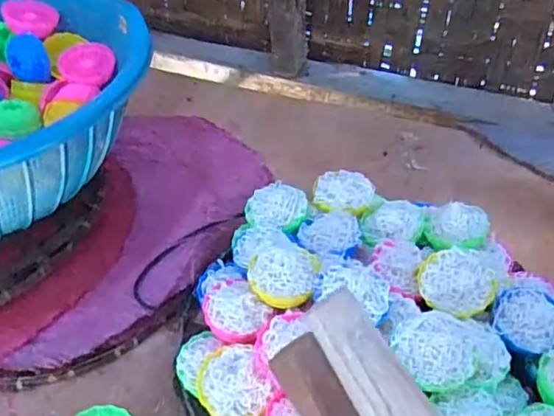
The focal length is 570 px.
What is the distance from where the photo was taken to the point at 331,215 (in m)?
0.555

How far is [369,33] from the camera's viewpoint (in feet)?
2.960

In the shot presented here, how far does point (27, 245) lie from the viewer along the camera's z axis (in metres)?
0.564

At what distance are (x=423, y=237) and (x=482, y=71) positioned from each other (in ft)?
1.431

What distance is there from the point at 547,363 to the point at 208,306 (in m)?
0.267

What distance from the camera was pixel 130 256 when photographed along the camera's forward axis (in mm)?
557

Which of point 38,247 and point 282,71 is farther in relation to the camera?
point 282,71

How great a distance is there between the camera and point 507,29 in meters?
0.814

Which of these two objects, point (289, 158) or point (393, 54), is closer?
point (289, 158)

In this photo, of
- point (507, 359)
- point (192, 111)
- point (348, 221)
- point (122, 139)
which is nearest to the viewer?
point (507, 359)

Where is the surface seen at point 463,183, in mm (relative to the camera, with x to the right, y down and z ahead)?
(222, -29, 674)

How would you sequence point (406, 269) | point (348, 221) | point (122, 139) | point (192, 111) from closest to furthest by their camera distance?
1. point (406, 269)
2. point (348, 221)
3. point (122, 139)
4. point (192, 111)

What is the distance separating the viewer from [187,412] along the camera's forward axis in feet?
1.495

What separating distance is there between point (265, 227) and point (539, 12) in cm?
53.2

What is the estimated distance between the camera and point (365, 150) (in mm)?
726

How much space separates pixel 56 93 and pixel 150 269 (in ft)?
0.787

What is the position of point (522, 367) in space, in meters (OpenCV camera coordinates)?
(0.200, 0.130, 0.461)

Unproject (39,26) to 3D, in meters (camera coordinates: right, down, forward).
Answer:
(-0.280, -0.214, 0.666)

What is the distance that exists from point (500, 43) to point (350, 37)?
229mm

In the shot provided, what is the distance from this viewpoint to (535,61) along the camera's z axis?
32.38 inches

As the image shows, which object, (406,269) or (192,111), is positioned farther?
(192,111)

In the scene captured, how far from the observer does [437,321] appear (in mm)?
423

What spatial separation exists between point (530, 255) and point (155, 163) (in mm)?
437
